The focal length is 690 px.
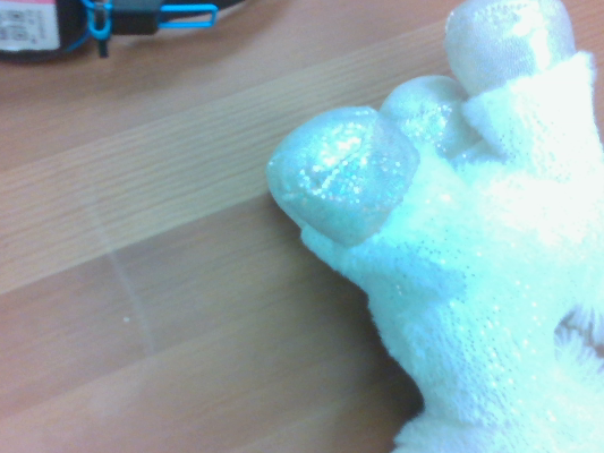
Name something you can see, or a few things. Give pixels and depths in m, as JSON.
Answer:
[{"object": "white fluffy stuffed toy", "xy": [484, 306], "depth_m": 0.207}]

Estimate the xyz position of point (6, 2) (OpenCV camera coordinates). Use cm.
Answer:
(-10.2, -7.7, 23.9)

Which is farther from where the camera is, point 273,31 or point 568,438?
point 273,31

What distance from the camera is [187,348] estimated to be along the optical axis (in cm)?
26.6

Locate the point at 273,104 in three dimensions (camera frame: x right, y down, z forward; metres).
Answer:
(-0.012, -0.051, 0.288)

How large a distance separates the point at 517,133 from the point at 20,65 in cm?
19.5

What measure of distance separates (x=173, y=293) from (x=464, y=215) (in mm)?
119

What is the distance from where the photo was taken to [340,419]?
26.5 cm

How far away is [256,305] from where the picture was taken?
271mm

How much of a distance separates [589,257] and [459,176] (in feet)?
0.156

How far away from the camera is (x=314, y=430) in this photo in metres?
0.264

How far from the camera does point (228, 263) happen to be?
0.273 m

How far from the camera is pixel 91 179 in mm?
274

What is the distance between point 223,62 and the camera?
290mm

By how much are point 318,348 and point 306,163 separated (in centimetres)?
8.2

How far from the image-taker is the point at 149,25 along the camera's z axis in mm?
263
